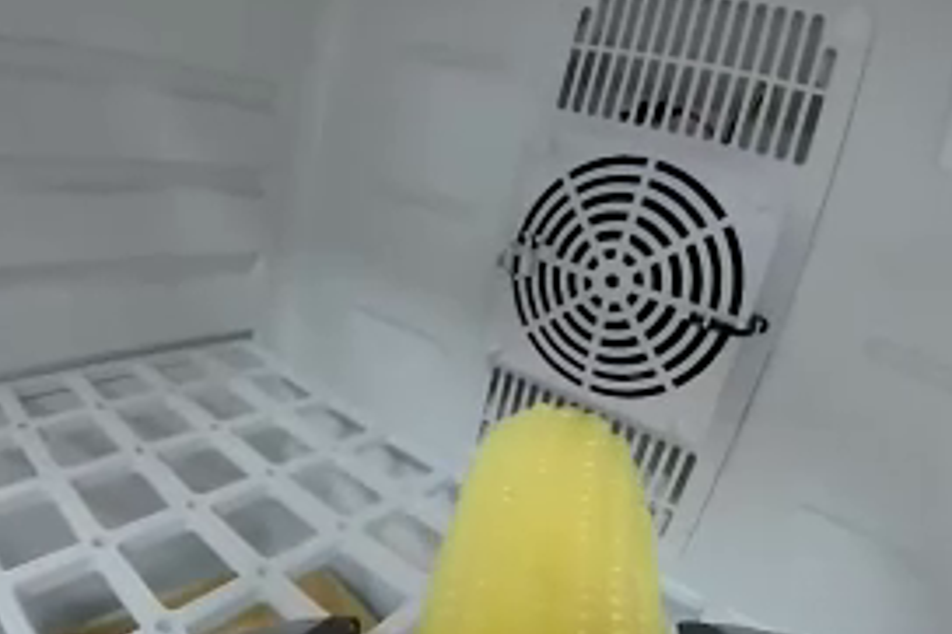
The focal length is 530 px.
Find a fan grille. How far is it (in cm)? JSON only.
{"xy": [628, 264], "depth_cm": 16.8}
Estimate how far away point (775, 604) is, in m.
0.175
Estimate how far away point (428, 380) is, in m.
0.233
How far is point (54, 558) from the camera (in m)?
0.105
